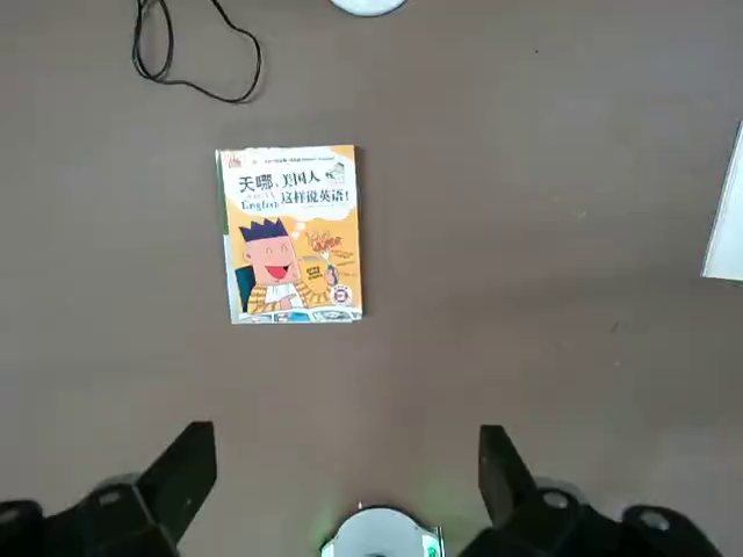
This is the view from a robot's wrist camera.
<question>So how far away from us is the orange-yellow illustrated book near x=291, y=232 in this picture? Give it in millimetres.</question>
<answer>594</answer>
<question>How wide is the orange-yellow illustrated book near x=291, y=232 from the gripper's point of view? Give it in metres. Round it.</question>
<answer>0.18</answer>
